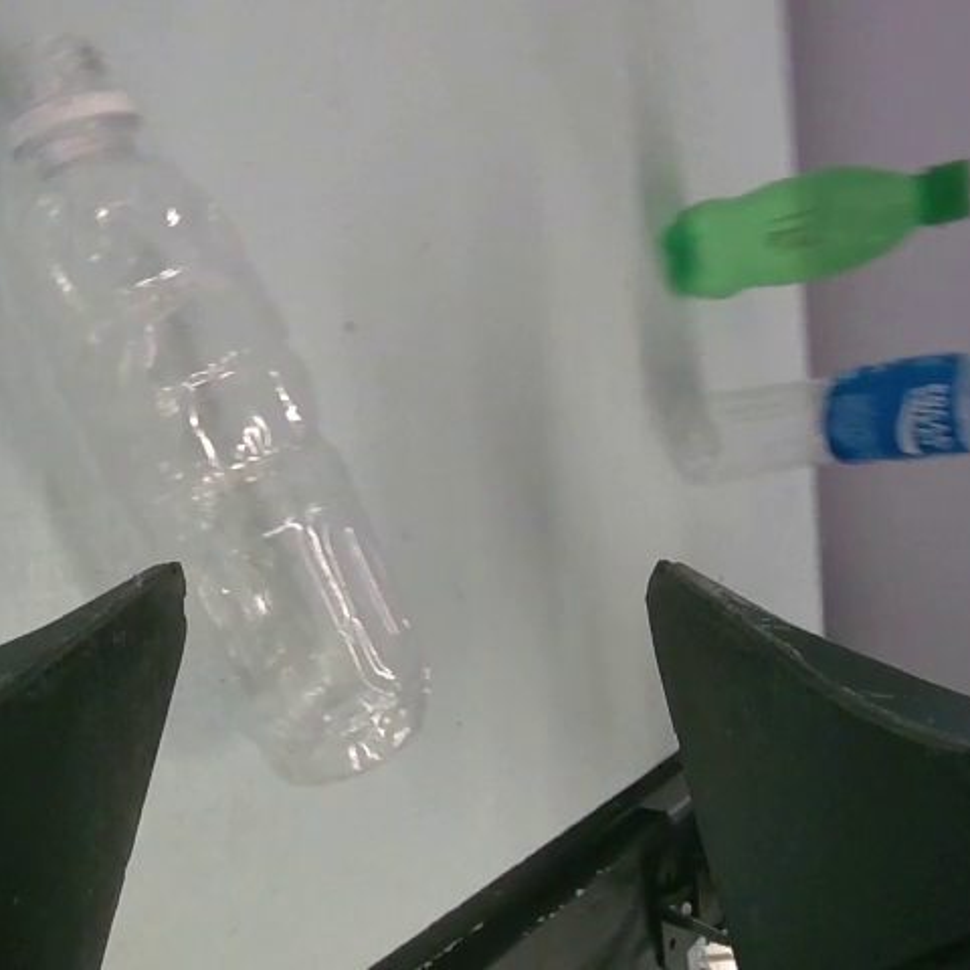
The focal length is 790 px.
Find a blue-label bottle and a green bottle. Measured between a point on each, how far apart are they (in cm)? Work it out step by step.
Blue-label bottle: at (914, 405), depth ~ 40.4 cm
Green bottle: at (813, 223), depth ~ 43.1 cm
Gap in the image plane ~ 11.0 cm
Depth gap = 43.1 - 40.4 = 2.7 cm
Distance = sqrt(gap in the image plane**2 + depth gap**2) = sqrt(11.0**2 + 2.7**2) = 11.3 cm
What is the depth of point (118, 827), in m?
0.118
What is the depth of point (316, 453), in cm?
29.3
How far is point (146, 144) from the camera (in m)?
0.248
